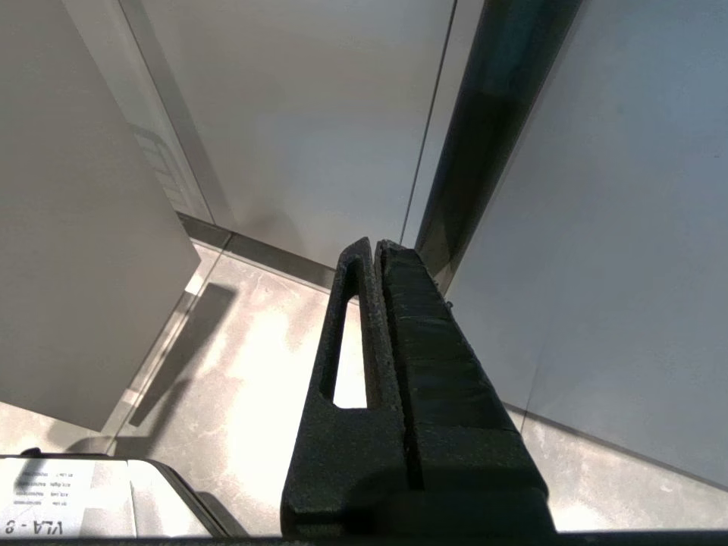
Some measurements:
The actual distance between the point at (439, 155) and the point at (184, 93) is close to 29.1 centimetres.
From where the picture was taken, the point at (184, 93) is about 52.9 centimetres away.
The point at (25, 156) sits 40.1 centimetres from the camera.
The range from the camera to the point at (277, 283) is 88.8 centimetres.
